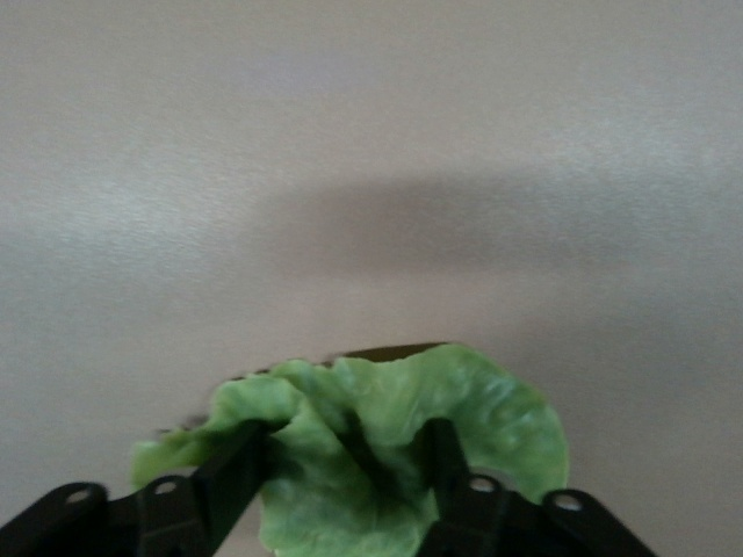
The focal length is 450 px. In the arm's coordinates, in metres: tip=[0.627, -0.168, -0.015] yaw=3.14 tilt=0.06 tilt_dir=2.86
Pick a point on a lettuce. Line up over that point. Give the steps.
Lettuce: at (346, 493)
Spot straight below the gripper: (346, 453)
Error right in the image: about 0.000 m
Error up in the image: about 0.001 m
Image right, in the arm's axes = (cos(yaw), sin(yaw)) = (cos(3.14), sin(3.14)) = (-1.000, 0.002)
Image up, in the arm's axes = (-sin(yaw), cos(yaw)) = (-0.002, -1.000)
Move = error right * image right + error up * image up = 0.000 * (-1.000, 0.002) + 0.001 * (-0.002, -1.000) = (0.000, -0.001) m
Goal = tip + move = (0.627, -0.168) + (0.000, -0.001) = (0.627, -0.169) m
Distance to move = sqrt(0.000^2 + (-0.001)^2) = 0.001 m
Lined up before the move (within 0.02 m)? 0.001 < 0.02, so yes
